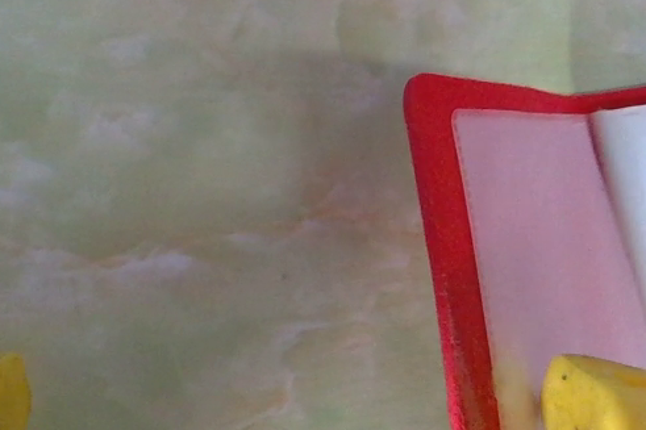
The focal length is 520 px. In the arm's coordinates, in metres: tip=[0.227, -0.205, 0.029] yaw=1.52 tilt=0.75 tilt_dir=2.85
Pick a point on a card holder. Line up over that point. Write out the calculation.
Card holder: at (515, 268)
Spot straight below the gripper: (267, 341)
Offset right in the image ≈ 0.059 m
Offset up in the image ≈ 0.017 m
Image right, in the arm's axes = (cos(yaw), sin(yaw)) = (cos(1.52), sin(1.52)) = (0.051, 0.999)
Image up, in the arm's axes = (-sin(yaw), cos(yaw)) = (-0.999, 0.051)
Move = offset right × image right + offset up × image up = 0.059 × (0.051, 0.999) + 0.017 × (-0.999, 0.051) = (-0.014, 0.060) m
New position = tip + move = (0.227, -0.205) + (-0.014, 0.060) = (0.213, -0.145) m
Length of the move = √((-0.014)² + 0.060²) = 0.062 m
Already lined up (within 0.02 m)? 0.062 ≥ 0.02, so no
